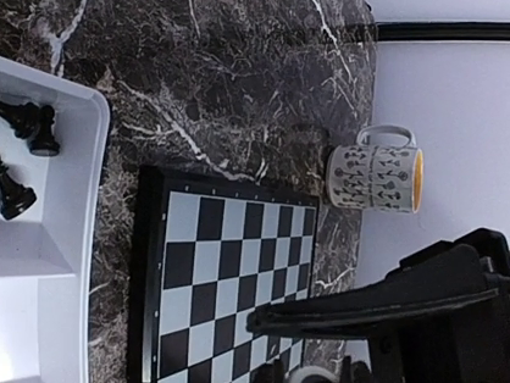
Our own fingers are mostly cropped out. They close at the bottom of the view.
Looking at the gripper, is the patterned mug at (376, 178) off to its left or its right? right
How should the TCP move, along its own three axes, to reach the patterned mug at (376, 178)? 86 millimeters right, 150 millimeters down, 408 millimeters forward
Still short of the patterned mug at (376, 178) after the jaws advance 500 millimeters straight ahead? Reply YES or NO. NO
